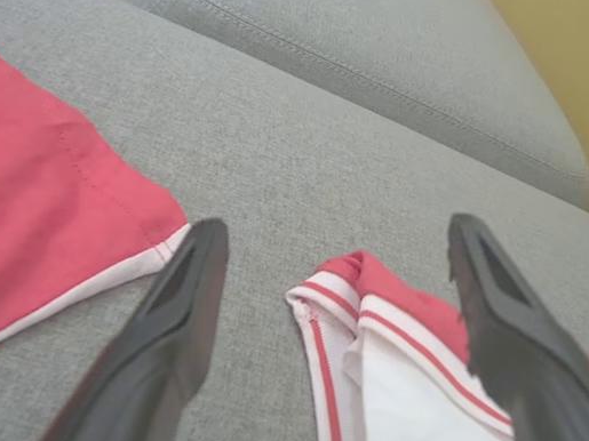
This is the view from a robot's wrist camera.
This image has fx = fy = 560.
### Which one is more in the foreground, pixel column 224, row 162 or pixel column 341, row 376?
pixel column 341, row 376

### How far is pixel column 74, row 17 from where the picture was taken?
around 0.306 metres

### Estimate the camera's range to pixel column 578, row 14.
around 0.842 metres

